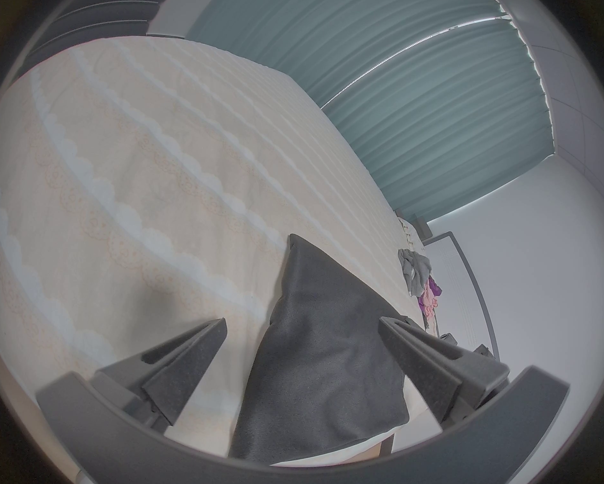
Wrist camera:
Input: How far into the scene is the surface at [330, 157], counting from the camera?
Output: ~46.4 centimeters
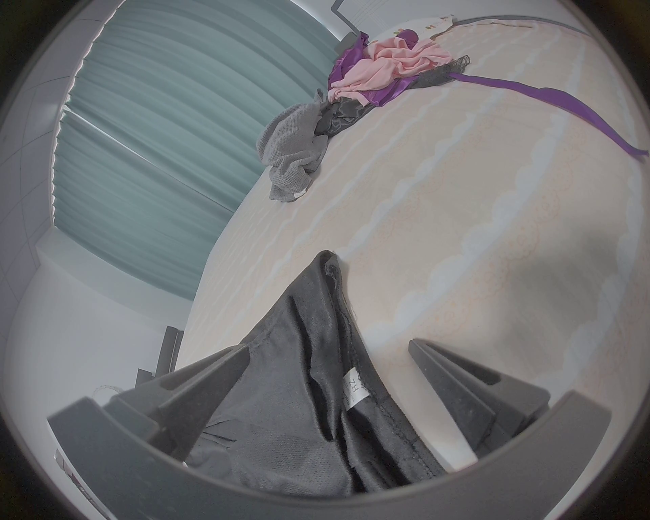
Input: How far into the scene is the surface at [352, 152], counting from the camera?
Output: ~23.4 centimeters
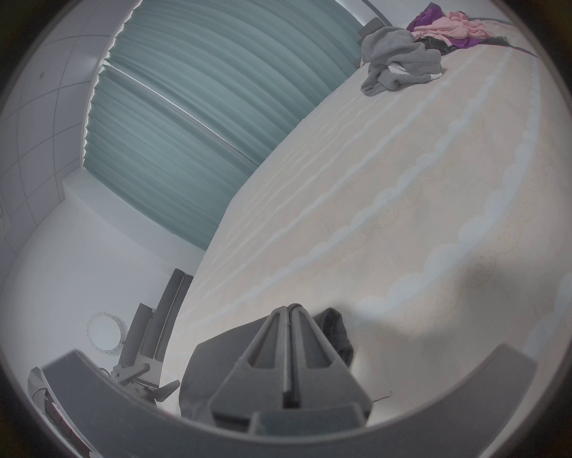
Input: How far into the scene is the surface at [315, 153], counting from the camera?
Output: ~32.5 centimeters
